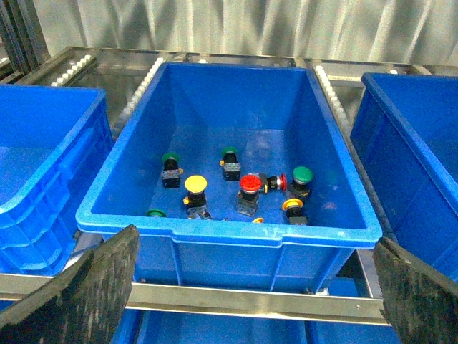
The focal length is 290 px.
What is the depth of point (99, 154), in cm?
54.2
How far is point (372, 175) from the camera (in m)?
0.60
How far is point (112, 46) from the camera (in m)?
1.01
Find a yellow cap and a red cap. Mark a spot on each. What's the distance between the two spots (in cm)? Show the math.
Yellow cap: pixel (195, 185), depth ≈ 51.8 cm
Red cap: pixel (250, 184), depth ≈ 51.6 cm
Gap across the image ≈ 9.9 cm
Depth gap = 51.8 − 51.6 = 0.2 cm
Straight-line distance = √(gap across the image² + depth gap²) = √(9.9² + 0.2²) = 9.9 cm
